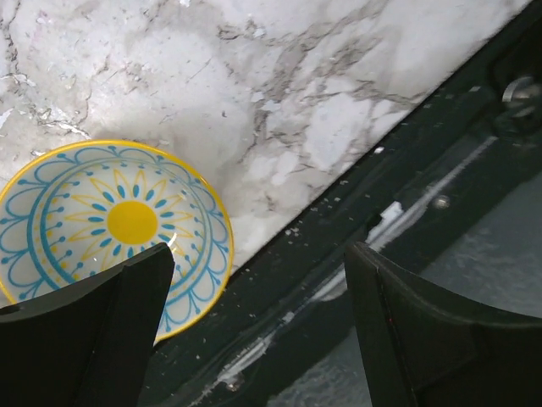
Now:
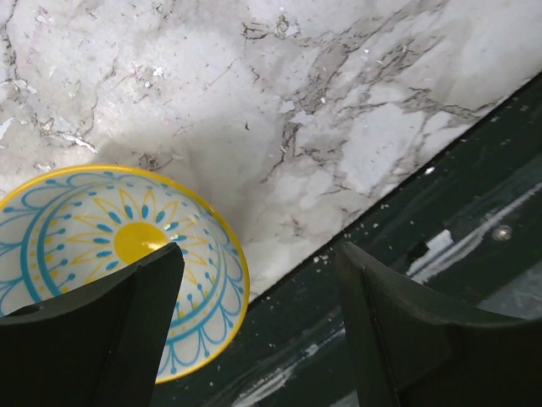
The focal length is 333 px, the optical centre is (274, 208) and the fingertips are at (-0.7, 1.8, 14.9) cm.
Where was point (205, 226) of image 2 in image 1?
[191, 200]
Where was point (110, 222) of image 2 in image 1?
[104, 201]
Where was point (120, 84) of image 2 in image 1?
[112, 78]
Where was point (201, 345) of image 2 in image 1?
[191, 305]
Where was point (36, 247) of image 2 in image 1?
[40, 222]
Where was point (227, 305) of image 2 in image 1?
[214, 266]
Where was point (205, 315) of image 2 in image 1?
[193, 279]
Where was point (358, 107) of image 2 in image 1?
[317, 96]
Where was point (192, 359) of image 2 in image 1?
[184, 318]
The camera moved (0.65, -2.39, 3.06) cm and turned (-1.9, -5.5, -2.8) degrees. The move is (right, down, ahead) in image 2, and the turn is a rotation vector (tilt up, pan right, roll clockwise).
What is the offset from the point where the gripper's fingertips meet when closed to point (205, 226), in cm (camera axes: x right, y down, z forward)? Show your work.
In image 1: (191, 200)
Lens distortion: small
Without the rotation = (191, 200) rotated by (1.9, 5.5, 2.8) degrees = (225, 186)
Parallax in y = 186 - 226 = -40 px
Pixels from centre = 186 - 208 = -22 px
Depth = (focal length · move down - pixels from centre · move ahead) / parallax = (333 · (-2.39) - (-22) · 3.06) / (-40) = (-795.87 - (-67.32)) / (-40) = -728.55 / (-40) = 18.2 cm
Right of the camera = (x - centre x) · depth / focal length = (205 - 274) · 18.2 / 333 = -3.8 cm
Down from the camera = (y - centre y) · depth / focal length = (226 - 208) · 18.2 / 333 = 1.0 cm
From the fingertips = (right, down, depth) - fingertips = (-3.8, 1.0, 18.2) - (-0.7, 1.8, 14.9) = (-3.1, -0.8, 3.3) cm
Is that point where the fingertips would close? no
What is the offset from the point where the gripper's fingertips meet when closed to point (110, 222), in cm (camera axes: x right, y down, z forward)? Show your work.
In image 1: (104, 201)
Lens distortion: small
Without the rotation = (104, 201) rotated by (1.9, 5.5, 2.8) degrees = (143, 183)
Parallax in y = 183 - 222 = -39 px
Pixels from centre = 183 - 208 = -25 px
Depth = (focal length · move down - pixels from centre · move ahead) / parallax = (333 · (-2.39) - (-25) · 3.06) / (-39) = (-795.87 - (-76.5)) / (-39) = -719.37 / (-39) = 18.4 cm
Right of the camera = (x - centre x) · depth / focal length = (110 - 274) · 18.4 / 333 = -9.1 cm
Down from the camera = (y - centre y) · depth / focal length = (222 - 208) · 18.4 / 333 = 0.8 cm
From the fingertips = (right, down, depth) - fingertips = (-9.1, 0.8, 18.4) - (-0.7, 1.8, 14.9) = (-8.4, -1.0, 3.5) cm
Is that point where the fingertips would close? no
